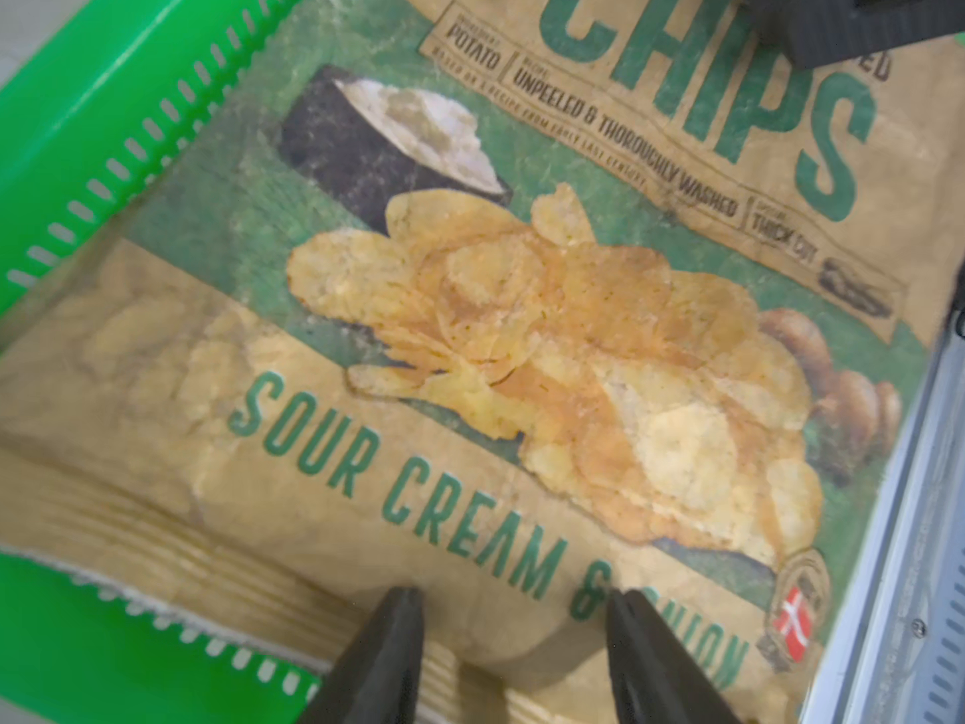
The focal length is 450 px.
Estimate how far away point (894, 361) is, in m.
0.126
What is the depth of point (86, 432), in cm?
9.0
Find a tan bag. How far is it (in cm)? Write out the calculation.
Location: (501, 329)
Endpoints: (183, 157), (896, 432)
Apparent span = sqrt((896 - 183)**2 + (432 - 157)**2) = 764 px
Real span ~ 19.3 cm
Distance from the camera = focal length * real span / apparent span = 450 * 19.3 / 764 = 11.4 cm
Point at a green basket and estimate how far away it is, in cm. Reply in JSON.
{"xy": [111, 99], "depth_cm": 11.1}
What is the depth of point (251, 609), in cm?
8.8
